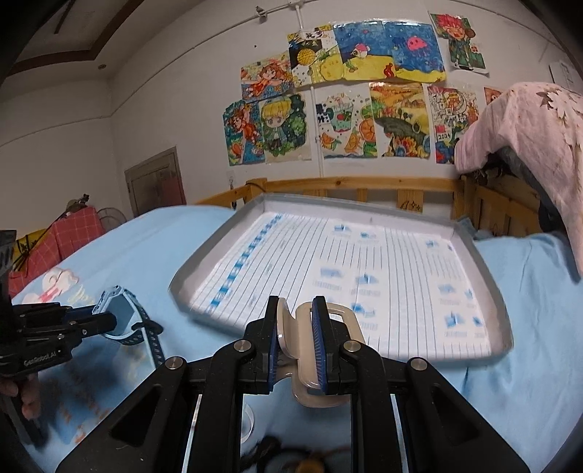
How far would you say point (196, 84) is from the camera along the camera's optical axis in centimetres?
107.6

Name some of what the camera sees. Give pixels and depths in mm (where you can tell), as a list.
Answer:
- beige hair clip [306,352]: 98 mm
- blue bedsheet [528,328]
- grey tray [492,287]

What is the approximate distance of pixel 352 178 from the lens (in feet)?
3.199

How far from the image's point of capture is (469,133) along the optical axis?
579 mm

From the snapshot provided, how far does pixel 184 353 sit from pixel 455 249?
382mm

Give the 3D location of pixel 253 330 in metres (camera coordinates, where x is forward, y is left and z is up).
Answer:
(0.086, 0.016, -0.035)

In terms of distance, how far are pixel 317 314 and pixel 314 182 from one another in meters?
1.017

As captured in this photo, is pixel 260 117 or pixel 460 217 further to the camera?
pixel 260 117

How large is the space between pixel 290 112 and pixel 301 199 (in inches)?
33.36

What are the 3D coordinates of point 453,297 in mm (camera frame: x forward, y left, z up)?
(208, -186, -61)

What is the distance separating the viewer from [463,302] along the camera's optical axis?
0.199 meters

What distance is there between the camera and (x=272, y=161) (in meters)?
1.125

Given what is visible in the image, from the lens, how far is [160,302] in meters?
0.243

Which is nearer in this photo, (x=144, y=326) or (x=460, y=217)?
(x=144, y=326)

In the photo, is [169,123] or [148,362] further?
[169,123]

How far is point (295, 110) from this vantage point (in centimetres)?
96.7

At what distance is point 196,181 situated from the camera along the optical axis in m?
1.385

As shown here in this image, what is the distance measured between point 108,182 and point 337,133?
7.586ft
